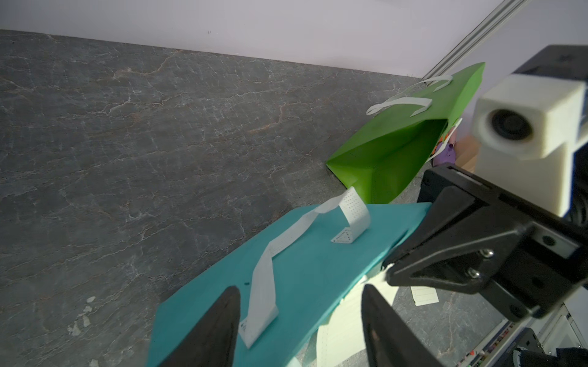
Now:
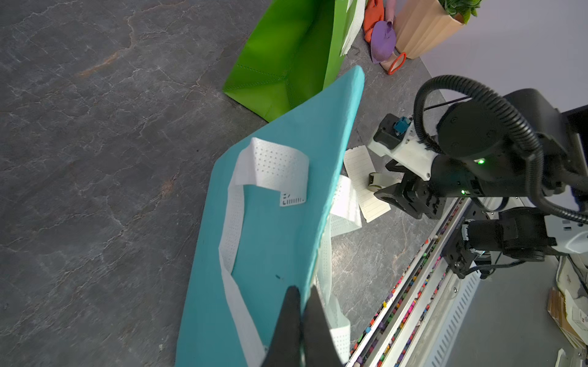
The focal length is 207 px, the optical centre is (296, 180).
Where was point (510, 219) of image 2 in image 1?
[567, 358]
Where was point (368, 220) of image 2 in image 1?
[417, 304]
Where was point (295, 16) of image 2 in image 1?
[401, 138]
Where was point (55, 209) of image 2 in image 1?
[213, 207]
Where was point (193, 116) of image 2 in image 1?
[302, 173]
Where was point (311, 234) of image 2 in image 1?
moved
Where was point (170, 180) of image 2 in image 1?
[278, 212]
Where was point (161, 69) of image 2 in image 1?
[291, 139]
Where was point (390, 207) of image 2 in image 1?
[438, 299]
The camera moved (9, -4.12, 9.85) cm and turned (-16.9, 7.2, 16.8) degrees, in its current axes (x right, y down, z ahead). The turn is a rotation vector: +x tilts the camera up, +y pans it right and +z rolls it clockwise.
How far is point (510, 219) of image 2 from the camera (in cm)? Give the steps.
Same point in image 1: (567, 358)
Lens distortion: small, but non-square pixels can throw off triangulation
Depth ≈ 37.5 cm
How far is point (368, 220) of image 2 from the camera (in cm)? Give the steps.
Same point in image 1: (417, 304)
Lens distortion: small, but non-square pixels can throw off triangulation
Depth ≈ 38.5 cm
